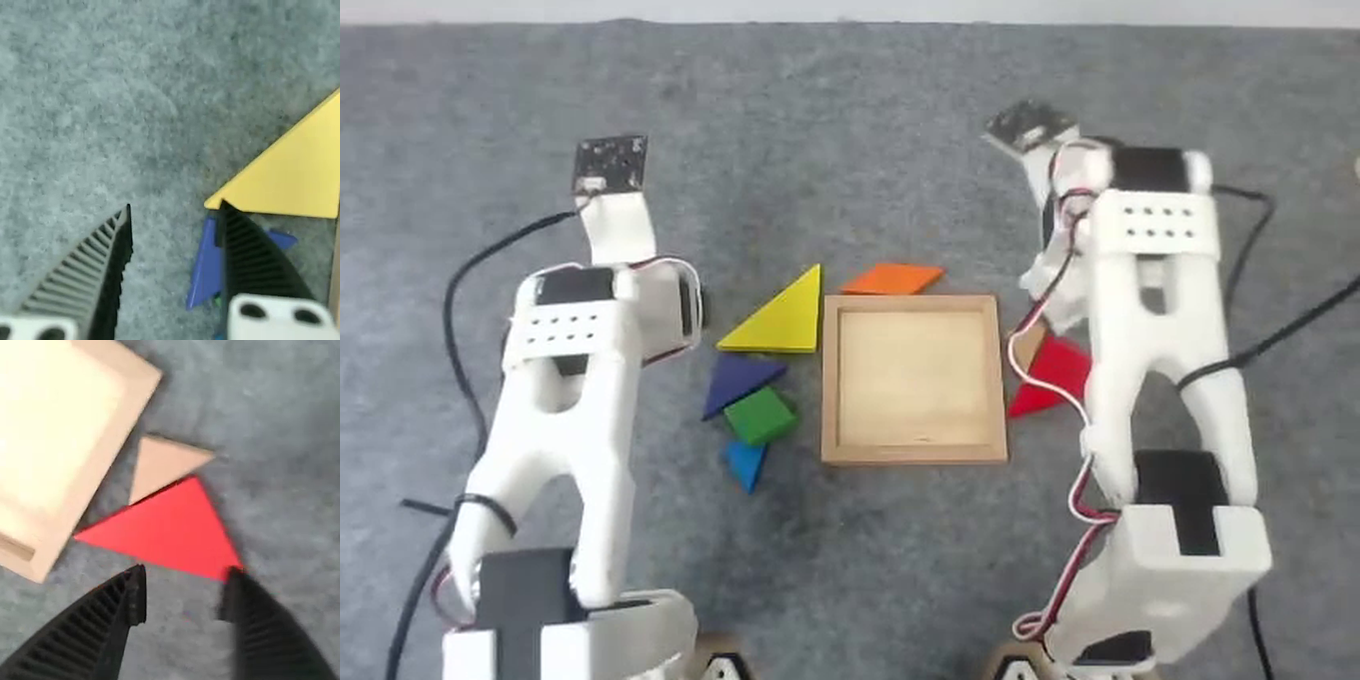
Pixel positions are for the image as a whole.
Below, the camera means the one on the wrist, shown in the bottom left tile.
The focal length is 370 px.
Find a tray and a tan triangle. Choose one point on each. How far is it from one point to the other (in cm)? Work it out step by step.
Tray: pixel (102, 469), depth ≈ 17.4 cm
Tan triangle: pixel (161, 461), depth ≈ 17.4 cm
Offset in the image plane ≈ 2.8 cm
Depth offset = 17.4 − 17.4 = 0.0 cm
Straight-line distance = √(offset in the image plane² + depth offset²) = √(2.8² + 0.0²) = 2.8 cm
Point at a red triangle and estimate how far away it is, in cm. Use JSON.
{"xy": [165, 531], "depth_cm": 18.6}
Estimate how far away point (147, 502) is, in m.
0.181
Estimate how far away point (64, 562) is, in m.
0.202
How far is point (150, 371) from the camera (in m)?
0.157
